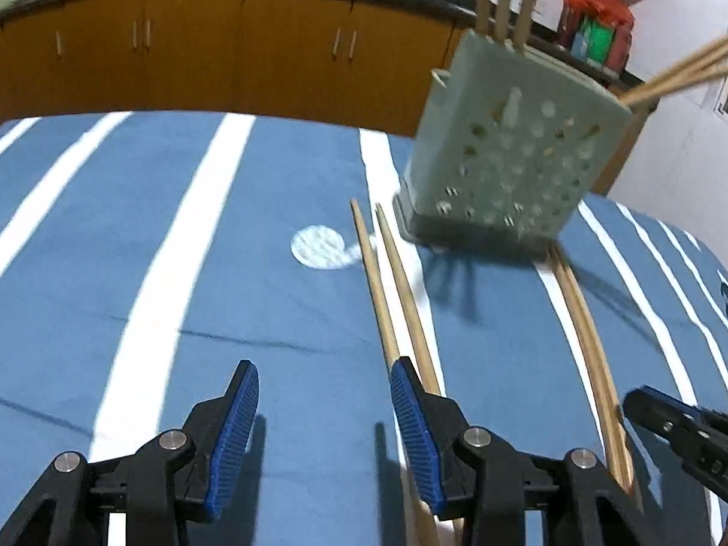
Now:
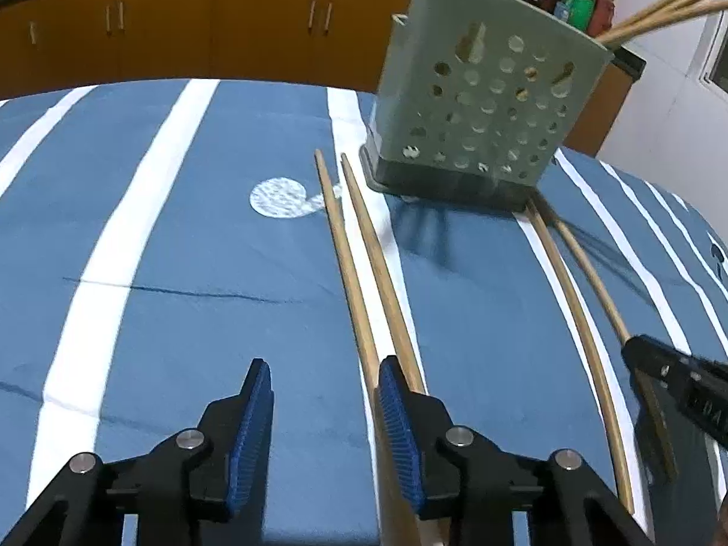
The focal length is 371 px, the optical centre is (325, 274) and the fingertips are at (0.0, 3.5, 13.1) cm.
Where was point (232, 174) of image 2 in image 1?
[272, 219]
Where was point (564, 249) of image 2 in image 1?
[580, 297]
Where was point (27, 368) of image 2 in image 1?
[76, 403]
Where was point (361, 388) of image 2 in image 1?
[395, 433]
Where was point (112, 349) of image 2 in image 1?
[164, 393]
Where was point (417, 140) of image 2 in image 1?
[449, 196]
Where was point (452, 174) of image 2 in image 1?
[480, 227]
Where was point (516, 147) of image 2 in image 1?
[541, 203]
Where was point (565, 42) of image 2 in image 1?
[593, 105]
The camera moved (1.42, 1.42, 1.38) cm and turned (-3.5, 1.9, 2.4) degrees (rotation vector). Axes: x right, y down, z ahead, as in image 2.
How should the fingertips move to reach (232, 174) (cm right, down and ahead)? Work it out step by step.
In image 1: (272, 219)
Lens distortion: too large to triangulate
Depth by eye ≈ 22.0 cm
Right of the camera ≈ -5.8 cm
Down from the camera ≈ -6.3 cm
From the fingertips = (right, down, depth) − fingertips = (-5.8, -6.3, 22.0) − (0.0, 3.5, 13.1) = (-5.8, -9.8, 8.9) cm
Between the fingers? no
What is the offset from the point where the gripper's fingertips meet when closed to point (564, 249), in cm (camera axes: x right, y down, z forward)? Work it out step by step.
In image 1: (580, 297)
Lens distortion: too large to triangulate
Depth by eye ≈ 23.5 cm
Right of the camera ≈ 17.9 cm
Down from the camera ≈ -1.9 cm
From the fingertips = (right, down, depth) − fingertips = (17.9, -1.9, 23.5) − (0.0, 3.5, 13.1) = (17.9, -5.4, 10.4) cm
Between the fingers? no
